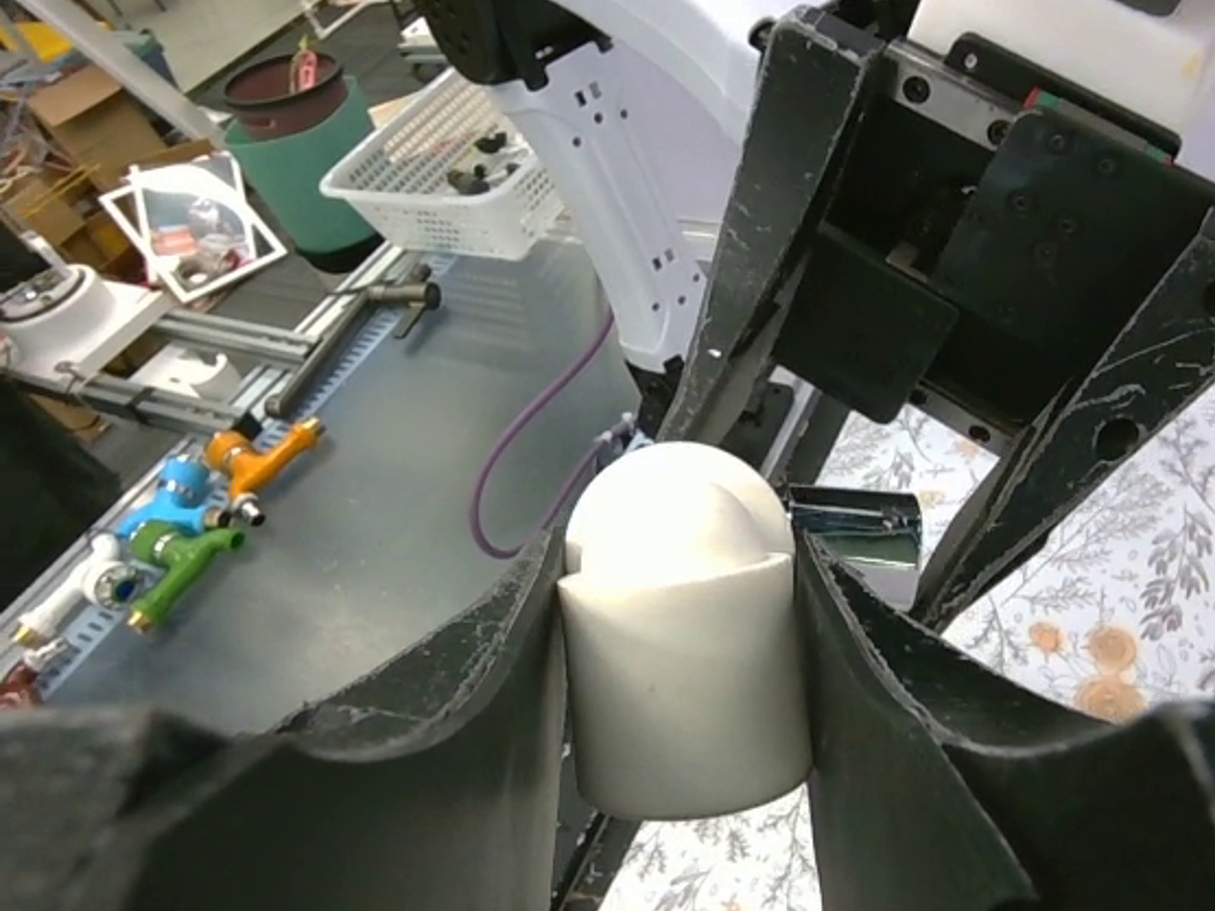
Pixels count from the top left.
Operator: Hit the white basket at 390,175 from its left side, as seen in the image: would it move toward the picture's middle?
Robot: yes
Operator: If I poke the white basket at 390,175 on its right side, will it slide toward the centre of the photo?
Robot: no
